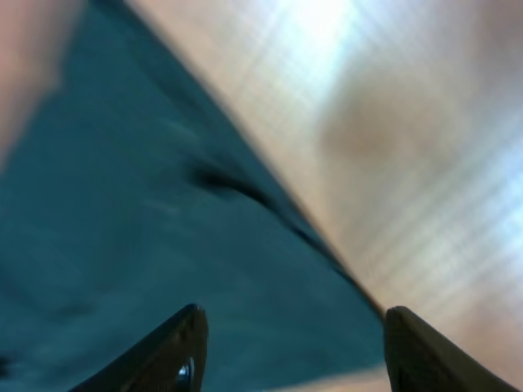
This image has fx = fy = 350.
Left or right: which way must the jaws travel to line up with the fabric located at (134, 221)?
left
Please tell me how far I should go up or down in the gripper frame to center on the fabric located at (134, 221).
down by 3.3cm
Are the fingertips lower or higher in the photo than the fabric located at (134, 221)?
lower
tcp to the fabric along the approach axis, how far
11.6cm
